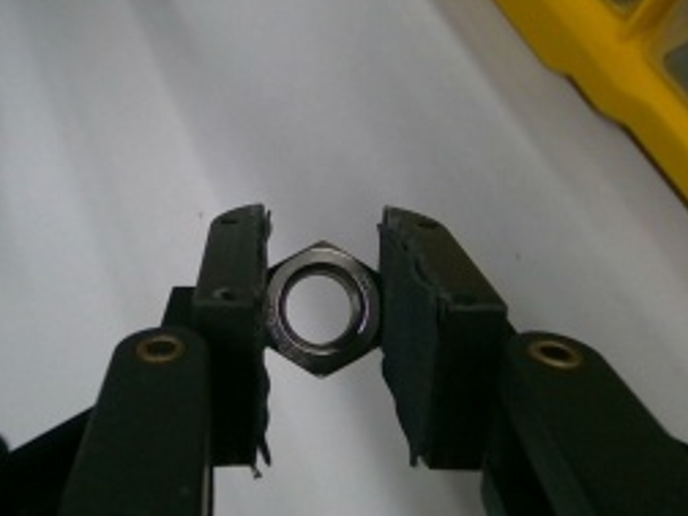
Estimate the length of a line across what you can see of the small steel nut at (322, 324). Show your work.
Actual size ≈ 2.0 cm
Endpoints: (322, 244), (322, 375)
Apparent size = 375 − 244 = 131 px
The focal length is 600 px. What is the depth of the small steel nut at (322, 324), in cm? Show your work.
Distance = focal length × actual size / apparent size = 600 × 2.0 / 131 = 9.2 cm
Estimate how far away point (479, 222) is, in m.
0.195
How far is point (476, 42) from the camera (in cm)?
22.1
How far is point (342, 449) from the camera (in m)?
0.173
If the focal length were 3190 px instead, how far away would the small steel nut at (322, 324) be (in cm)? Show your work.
Distance = focal length × actual size / apparent size = 3190 × 2.0 / 131 = 48.7 cm
